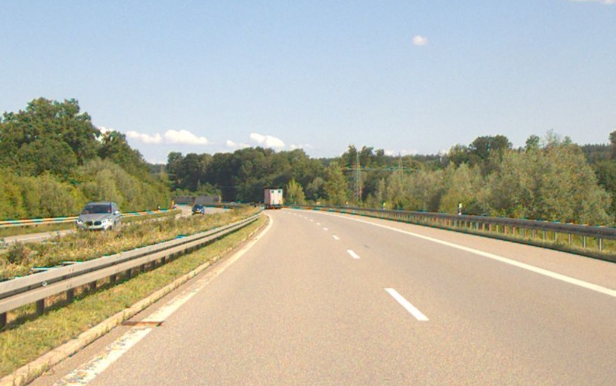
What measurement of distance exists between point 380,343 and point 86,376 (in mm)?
3679

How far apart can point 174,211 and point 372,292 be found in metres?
20.4

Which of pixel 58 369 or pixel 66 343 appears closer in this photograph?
pixel 58 369

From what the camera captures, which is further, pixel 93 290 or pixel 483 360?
pixel 93 290

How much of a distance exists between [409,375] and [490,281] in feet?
41.3

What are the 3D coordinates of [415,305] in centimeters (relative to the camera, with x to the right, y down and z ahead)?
(160, 160, 1803)

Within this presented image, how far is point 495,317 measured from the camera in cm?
1641

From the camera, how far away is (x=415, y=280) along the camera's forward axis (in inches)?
943

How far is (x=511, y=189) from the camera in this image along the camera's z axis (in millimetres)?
73758

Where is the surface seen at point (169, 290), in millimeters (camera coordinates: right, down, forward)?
(-2442, 1633, 21391)

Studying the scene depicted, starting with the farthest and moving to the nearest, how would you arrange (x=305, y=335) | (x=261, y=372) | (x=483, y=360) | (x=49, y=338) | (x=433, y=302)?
(x=433, y=302) > (x=305, y=335) > (x=49, y=338) > (x=483, y=360) > (x=261, y=372)

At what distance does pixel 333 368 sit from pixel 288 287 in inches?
446

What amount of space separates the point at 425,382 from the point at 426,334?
372 cm

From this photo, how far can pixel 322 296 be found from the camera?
2027 centimetres

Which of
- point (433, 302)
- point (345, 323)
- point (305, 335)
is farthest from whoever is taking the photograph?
point (433, 302)

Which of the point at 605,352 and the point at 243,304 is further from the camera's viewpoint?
the point at 243,304

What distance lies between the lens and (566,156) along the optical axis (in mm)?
73871

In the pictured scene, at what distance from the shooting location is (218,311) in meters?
17.4

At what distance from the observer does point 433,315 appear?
16.7 m

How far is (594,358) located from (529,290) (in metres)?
8.68

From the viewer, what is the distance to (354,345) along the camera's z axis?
1328 cm

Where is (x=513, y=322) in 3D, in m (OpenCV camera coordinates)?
(2.66, 1.59, 15.65)

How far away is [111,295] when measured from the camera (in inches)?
740
